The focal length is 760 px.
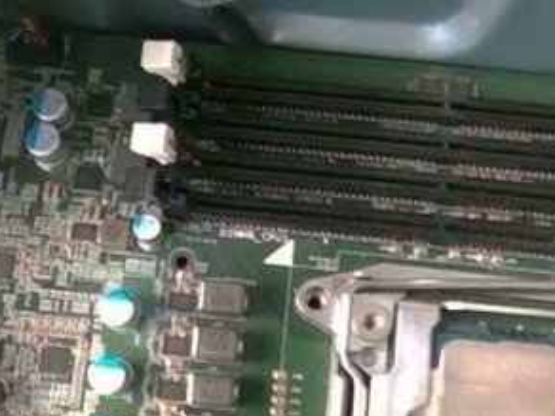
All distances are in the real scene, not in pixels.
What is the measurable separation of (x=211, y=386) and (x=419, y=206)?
0.065m

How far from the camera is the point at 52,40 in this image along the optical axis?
0.189m

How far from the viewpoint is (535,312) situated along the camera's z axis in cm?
17.4

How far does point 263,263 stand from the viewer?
177 millimetres

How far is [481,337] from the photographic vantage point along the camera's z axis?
0.561ft

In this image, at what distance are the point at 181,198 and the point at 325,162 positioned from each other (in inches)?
1.51

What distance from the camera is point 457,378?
0.164m

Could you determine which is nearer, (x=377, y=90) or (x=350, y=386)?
(x=350, y=386)

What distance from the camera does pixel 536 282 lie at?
0.581 feet

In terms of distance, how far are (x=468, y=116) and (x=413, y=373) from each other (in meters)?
0.065

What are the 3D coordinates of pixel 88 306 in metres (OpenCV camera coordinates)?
(-0.044, 0.023, 0.173)

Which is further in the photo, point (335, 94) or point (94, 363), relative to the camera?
point (335, 94)

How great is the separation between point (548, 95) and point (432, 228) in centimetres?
4.6

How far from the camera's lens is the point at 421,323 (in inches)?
6.60

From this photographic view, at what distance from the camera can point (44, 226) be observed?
17.8 centimetres

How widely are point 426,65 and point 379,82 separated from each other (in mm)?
13

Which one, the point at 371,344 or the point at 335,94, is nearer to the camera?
the point at 371,344

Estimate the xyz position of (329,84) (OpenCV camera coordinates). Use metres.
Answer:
(0.013, -0.030, 0.190)

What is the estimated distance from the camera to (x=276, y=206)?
18.0 cm

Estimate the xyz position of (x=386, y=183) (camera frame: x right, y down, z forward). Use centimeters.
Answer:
(2.6, -0.6, 18.2)

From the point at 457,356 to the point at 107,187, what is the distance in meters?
0.090
